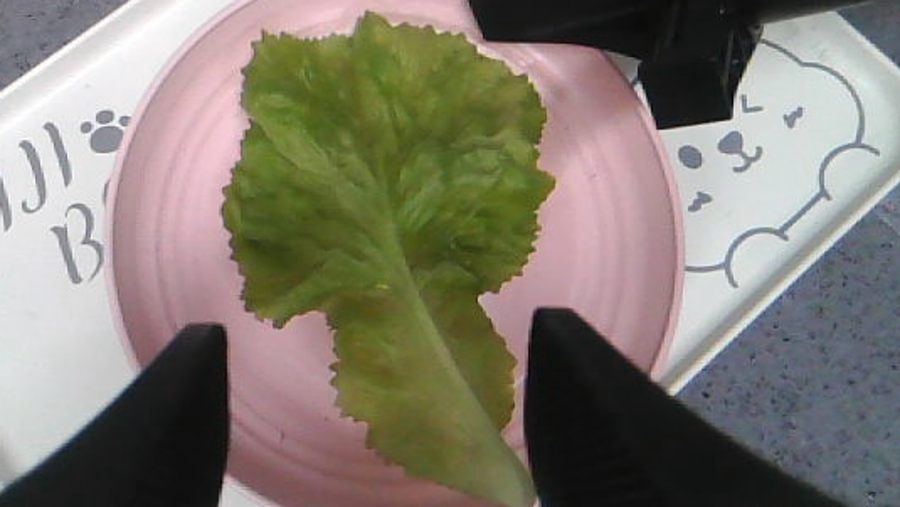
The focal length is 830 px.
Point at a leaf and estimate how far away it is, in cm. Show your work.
Position in the image: (386, 189)
Edges: (372, 448), (399, 26)
Apparent size = sqrt((399 - 372)^2 + (448 - 26)^2) = 423 px
Actual size: about 12.9 cm
Depth = focal length * actual size / apparent size = 830 * 12.9 / 423 = 25.3 cm
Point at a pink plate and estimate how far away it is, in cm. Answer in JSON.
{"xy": [606, 260], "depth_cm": 31.7}
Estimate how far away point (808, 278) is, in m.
0.335
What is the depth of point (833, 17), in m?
0.356
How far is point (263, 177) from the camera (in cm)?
24.8
